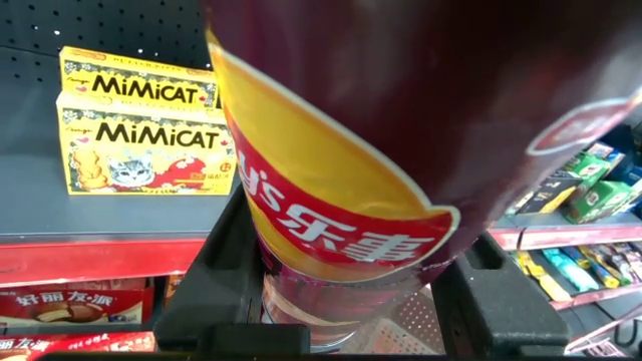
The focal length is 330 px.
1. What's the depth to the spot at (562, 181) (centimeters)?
The spot at (562, 181) sits about 60.5 centimeters away.
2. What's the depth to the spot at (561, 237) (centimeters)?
The spot at (561, 237) sits about 64.5 centimeters away.
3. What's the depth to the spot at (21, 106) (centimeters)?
The spot at (21, 106) sits about 41.3 centimeters away.
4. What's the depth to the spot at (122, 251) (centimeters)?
The spot at (122, 251) sits about 31.8 centimeters away.
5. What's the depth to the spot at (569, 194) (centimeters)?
The spot at (569, 194) sits about 65.9 centimeters away.
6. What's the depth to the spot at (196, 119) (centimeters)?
The spot at (196, 119) sits about 33.7 centimeters away.
